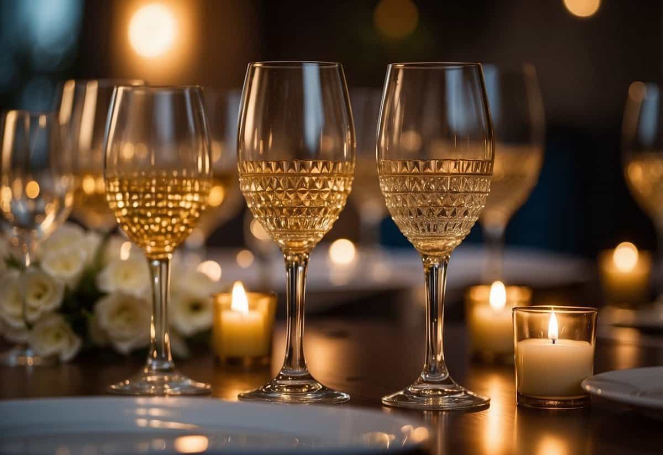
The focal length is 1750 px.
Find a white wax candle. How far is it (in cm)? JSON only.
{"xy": [553, 367], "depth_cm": 107.1}
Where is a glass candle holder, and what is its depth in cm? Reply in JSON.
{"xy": [553, 355], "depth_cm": 107.3}
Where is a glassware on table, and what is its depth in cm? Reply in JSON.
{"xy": [435, 193], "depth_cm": 106.6}
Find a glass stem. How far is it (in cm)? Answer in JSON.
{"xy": [435, 318], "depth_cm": 108.5}
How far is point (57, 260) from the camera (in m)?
1.322
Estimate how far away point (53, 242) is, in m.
1.332
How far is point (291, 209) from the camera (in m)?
1.089
